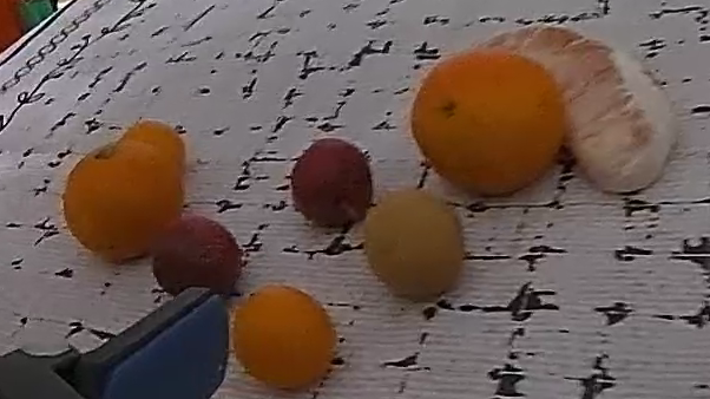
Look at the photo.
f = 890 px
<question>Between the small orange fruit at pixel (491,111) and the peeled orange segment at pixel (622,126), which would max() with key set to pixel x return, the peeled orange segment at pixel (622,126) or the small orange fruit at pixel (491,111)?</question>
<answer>the peeled orange segment</answer>
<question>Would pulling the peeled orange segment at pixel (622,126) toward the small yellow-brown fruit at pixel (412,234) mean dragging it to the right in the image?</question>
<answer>no</answer>
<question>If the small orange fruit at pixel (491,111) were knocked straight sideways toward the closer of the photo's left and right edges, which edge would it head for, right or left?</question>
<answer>right</answer>
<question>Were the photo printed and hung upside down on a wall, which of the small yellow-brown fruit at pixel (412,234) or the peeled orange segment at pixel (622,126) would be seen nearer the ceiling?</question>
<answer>the small yellow-brown fruit</answer>
